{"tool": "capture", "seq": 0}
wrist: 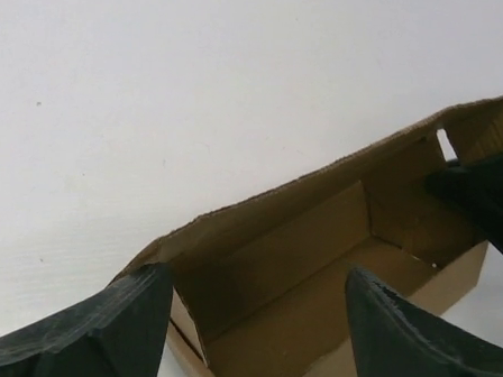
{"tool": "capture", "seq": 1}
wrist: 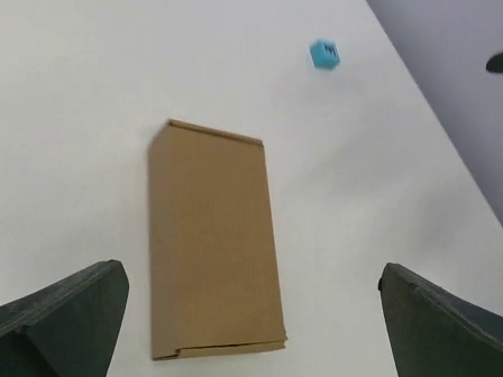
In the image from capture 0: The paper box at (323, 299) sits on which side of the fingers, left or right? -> right
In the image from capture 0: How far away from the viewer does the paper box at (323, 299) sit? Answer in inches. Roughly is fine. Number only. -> 12
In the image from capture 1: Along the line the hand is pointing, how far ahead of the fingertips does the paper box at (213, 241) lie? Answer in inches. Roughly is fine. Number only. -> 5
